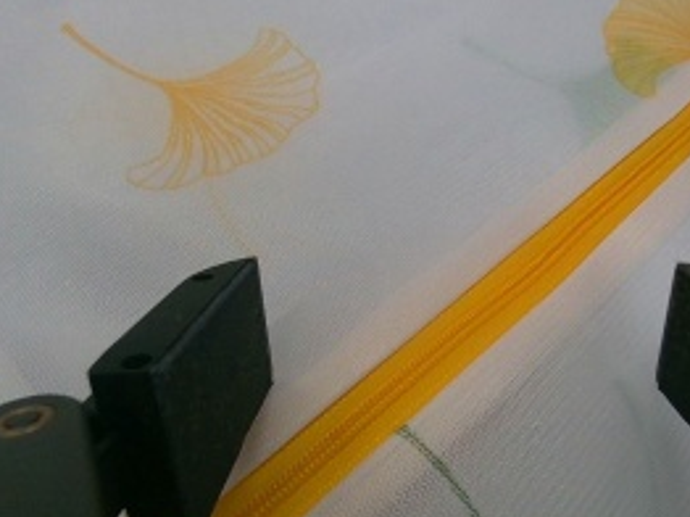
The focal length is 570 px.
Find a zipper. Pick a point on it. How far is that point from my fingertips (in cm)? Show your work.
Where the fingertips would meet: at (478, 321), depth ≈ 11.2 cm
Zipper: at (277, 494), depth ≈ 11.4 cm
Forward = object depth - fingertip depth = 11.4 - 11.2 = 0.2 cm
Right of the fingertips ≈ -4.0 cm
Down from the fingertips ≈ 3.5 cm
Distance = sqrt(forward^2 + right^2 + down^2) = sqrt(0.2^2 + (-4.0)^2 + 3.5^2) = 5.3 cm
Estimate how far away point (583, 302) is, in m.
0.14
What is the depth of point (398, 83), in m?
0.17
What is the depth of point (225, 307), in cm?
8.8
